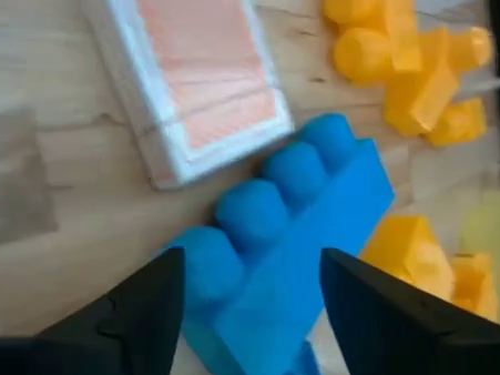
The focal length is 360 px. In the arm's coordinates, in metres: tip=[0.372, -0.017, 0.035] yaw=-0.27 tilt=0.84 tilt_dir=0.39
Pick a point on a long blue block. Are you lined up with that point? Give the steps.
Long blue block: pixel (312, 206)
Where the gripper would land, going straight down: (226, 264)
Gap right in the picture ≈ 0.045 m
Gap up in the picture ≈ 0.022 m
Picture right, in the arm's axes = (cos(yaw), sin(yaw)) = (cos(-0.27), sin(-0.27)) = (0.964, -0.267)
Picture up, in the arm's axes = (-sin(yaw), cos(yaw)) = (0.267, 0.964)
Move = gap right · picture right + gap up · picture up = 0.045 · (0.964, -0.267) + 0.022 · (0.267, 0.964) = (0.049, 0.009) m
Goal = tip + move = (0.372, -0.017) + (0.049, 0.009) = (0.421, -0.008) m
Distance to move = √(0.049² + 0.009²) = 0.050 m
Lined up (within 0.02 m)? 0.050 ≥ 0.02, so no
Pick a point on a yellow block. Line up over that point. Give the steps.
Yellow block: pixel (402, 249)
Where the gripper would land, going straight down: (226, 264)
Gap right in the picture ≈ 0.134 m
Gap up in the picture ≈ 0.005 m
Picture right, in the arm's axes = (cos(yaw), sin(yaw)) = (cos(-0.27), sin(-0.27)) = (0.964, -0.267)
Picture up, in the arm's axes = (-sin(yaw), cos(yaw)) = (0.267, 0.964)
Move = gap right · picture right + gap up · picture up = 0.134 · (0.964, -0.267) + 0.005 · (0.267, 0.964) = (0.131, -0.031) m
Goal = tip + move = (0.372, -0.017) + (0.131, -0.031) = (0.503, -0.048) m
Distance to move = √(0.131² + (-0.031)²) = 0.135 m
Lined up before moving (within 0.02 m)? 0.135 ≥ 0.02, so no
